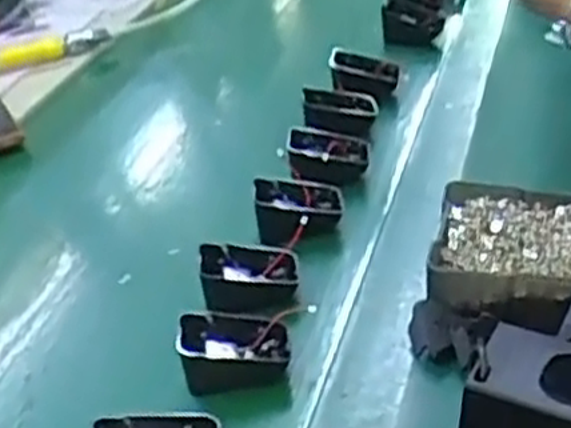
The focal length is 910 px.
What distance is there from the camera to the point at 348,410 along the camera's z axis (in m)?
0.531

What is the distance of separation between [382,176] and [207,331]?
11.13 inches

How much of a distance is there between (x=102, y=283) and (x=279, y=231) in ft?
0.456

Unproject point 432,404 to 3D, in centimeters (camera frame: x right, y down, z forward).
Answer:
(8.7, 11.3, 52.5)

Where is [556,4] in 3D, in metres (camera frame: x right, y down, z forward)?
(0.254, -0.195, 0.848)

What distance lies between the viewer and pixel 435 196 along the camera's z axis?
2.374 ft

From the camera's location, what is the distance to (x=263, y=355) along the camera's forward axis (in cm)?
57.9

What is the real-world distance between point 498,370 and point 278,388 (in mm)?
166

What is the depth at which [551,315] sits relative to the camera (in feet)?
1.864

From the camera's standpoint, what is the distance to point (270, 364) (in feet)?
1.834

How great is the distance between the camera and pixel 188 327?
22.65 inches

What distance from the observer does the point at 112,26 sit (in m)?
1.145

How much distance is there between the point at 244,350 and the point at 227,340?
0.040 ft

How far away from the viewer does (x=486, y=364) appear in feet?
1.533

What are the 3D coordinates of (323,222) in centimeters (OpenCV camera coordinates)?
(3.0, 0.7, 70.8)

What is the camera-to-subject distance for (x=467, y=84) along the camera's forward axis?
916mm

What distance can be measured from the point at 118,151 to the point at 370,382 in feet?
2.405

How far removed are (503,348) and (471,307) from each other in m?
0.098
